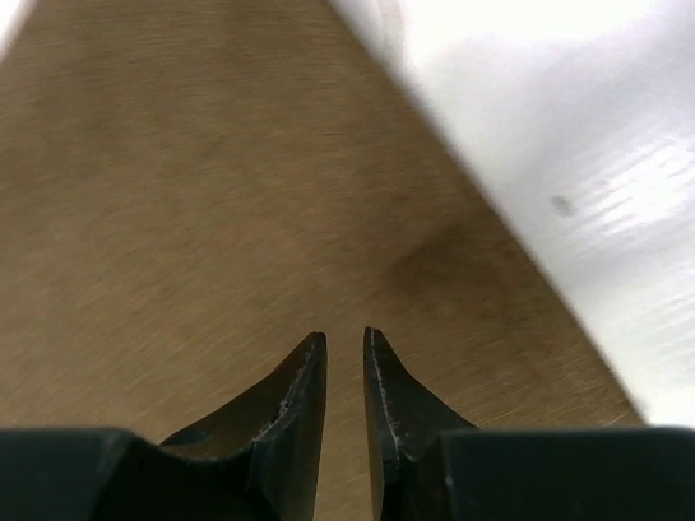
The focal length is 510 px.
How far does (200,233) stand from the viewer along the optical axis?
176 mm

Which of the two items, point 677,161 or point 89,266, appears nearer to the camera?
point 677,161

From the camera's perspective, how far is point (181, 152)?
166 millimetres

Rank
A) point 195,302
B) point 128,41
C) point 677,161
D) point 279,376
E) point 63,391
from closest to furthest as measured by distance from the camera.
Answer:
point 279,376, point 677,161, point 128,41, point 195,302, point 63,391

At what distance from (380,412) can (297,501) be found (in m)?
0.02

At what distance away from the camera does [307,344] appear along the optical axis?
0.422 feet

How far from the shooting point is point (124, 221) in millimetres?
183

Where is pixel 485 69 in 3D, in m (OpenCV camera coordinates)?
(0.036, -0.050, 0.131)

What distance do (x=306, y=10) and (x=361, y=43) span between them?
0.057 feet

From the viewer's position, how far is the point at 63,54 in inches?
6.52

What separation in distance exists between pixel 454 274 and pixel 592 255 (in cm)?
3.9

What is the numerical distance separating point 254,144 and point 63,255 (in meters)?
0.10

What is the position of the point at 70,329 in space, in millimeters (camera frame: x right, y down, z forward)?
(-117, 29, 213)

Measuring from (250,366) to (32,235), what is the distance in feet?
0.33

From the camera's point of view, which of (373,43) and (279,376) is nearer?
(279,376)

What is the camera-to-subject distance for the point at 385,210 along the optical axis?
15.4 cm

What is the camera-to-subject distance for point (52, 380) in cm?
22.9

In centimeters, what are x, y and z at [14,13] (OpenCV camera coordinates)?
(-10.7, -7.9, 16.6)

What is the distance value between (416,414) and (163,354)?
14.8 centimetres

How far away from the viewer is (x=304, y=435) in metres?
0.09

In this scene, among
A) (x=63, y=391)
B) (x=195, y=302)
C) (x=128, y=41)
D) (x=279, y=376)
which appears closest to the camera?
(x=279, y=376)

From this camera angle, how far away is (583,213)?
0.14 metres

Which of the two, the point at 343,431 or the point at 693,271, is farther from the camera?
the point at 343,431
